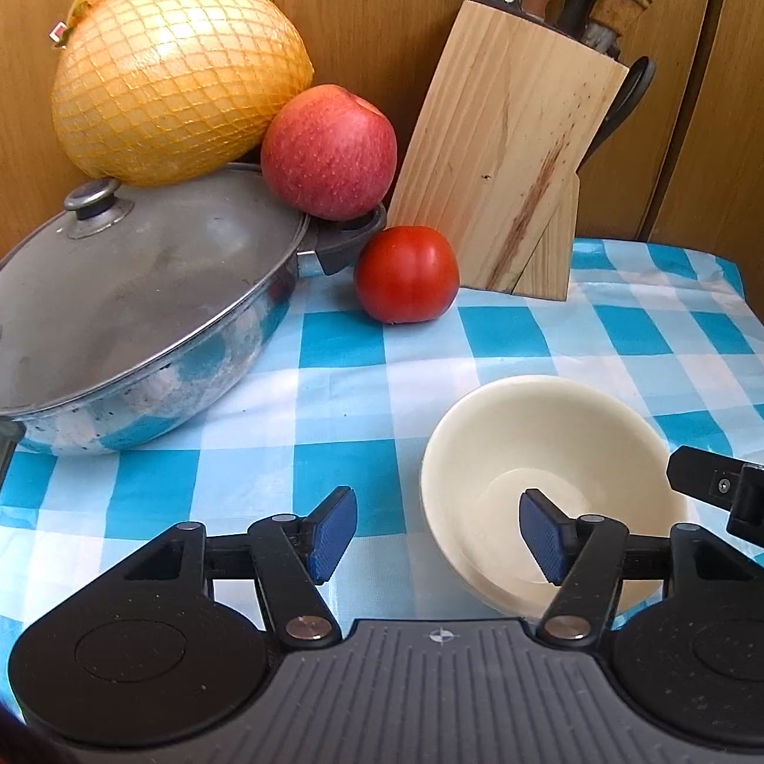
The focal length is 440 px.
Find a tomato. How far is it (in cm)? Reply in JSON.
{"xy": [407, 269], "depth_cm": 26.3}
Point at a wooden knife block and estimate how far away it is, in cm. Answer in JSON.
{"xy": [518, 99], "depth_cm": 22.4}
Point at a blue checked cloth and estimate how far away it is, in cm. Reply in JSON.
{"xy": [342, 401], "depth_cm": 25.2}
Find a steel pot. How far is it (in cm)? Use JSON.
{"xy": [136, 306], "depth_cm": 25.6}
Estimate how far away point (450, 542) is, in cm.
14.2
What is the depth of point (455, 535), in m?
0.150
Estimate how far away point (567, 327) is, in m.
0.318
